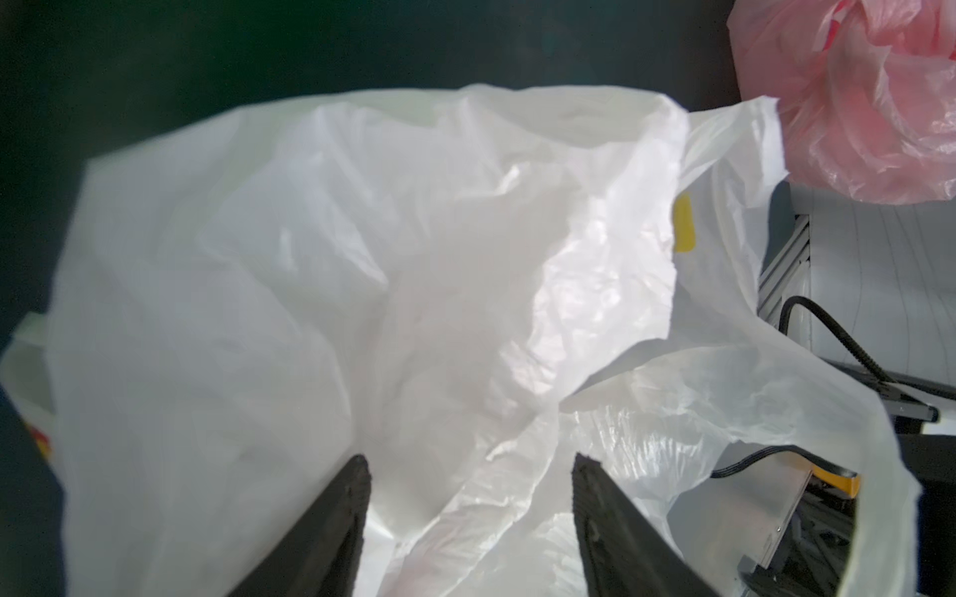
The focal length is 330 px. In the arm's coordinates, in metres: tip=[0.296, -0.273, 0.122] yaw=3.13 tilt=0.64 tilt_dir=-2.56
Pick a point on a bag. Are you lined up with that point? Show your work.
Bag: pixel (854, 63)
Going straight down, the gripper lands at: (371, 365)
Offset right in the image ≈ 0.309 m
Offset up in the image ≈ 0.178 m
Image right, in the arm's axes = (cos(yaw), sin(yaw)) = (cos(3.13), sin(3.13)) = (-1.000, 0.012)
Image up, in the arm's axes = (-sin(yaw), cos(yaw)) = (-0.012, -1.000)
Move = offset right × image right + offset up × image up = 0.309 × (-1.000, 0.012) + 0.178 × (-0.012, -1.000) = (-0.311, -0.174) m
Target = tip + move = (0.296, -0.273) + (-0.311, -0.174) = (-0.015, -0.447) m
Distance to move = √((-0.311)² + (-0.174)²) = 0.356 m
Lined up (within 0.02 m)? 0.356 ≥ 0.02, so no
